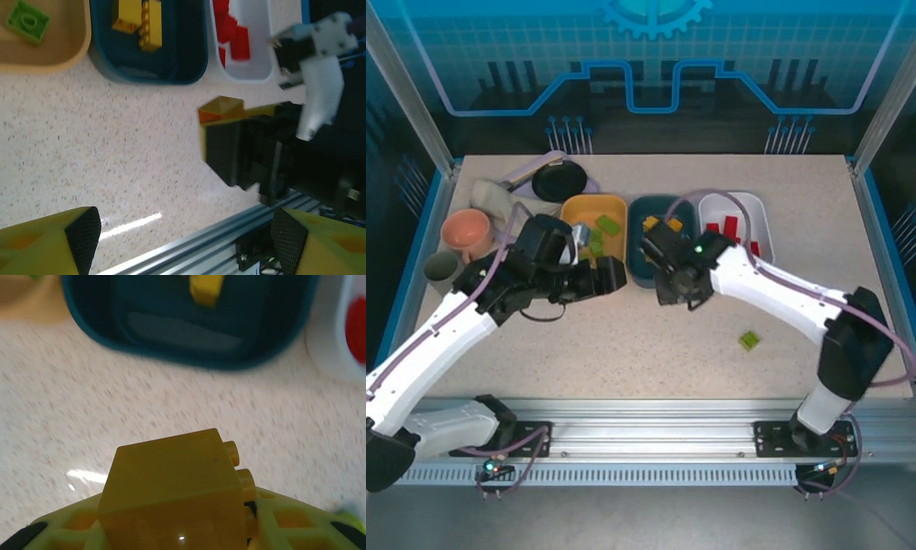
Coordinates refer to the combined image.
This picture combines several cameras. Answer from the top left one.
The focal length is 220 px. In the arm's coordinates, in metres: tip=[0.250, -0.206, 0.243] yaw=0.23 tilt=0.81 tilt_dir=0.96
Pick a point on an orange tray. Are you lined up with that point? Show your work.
Orange tray: pixel (46, 66)
Going straight down, the gripper lands at: (72, 169)
Gap right in the image ≈ -0.037 m
Gap up in the image ≈ 0.105 m
Image right, in the arm's axes = (cos(yaw), sin(yaw)) = (cos(0.23), sin(0.23)) = (0.974, 0.228)
Image up, in the arm's axes = (-sin(yaw), cos(yaw)) = (-0.228, 0.974)
Move = gap right · image right + gap up · image up = -0.037 · (0.974, 0.228) + 0.105 · (-0.228, 0.974) = (-0.060, 0.094) m
Goal = tip + move = (0.250, -0.206) + (-0.060, 0.094) = (0.190, -0.112) m
Distance to move = √((-0.060)² + 0.094²) = 0.112 m
Lined up (within 0.02 m)? 0.112 ≥ 0.02, so no
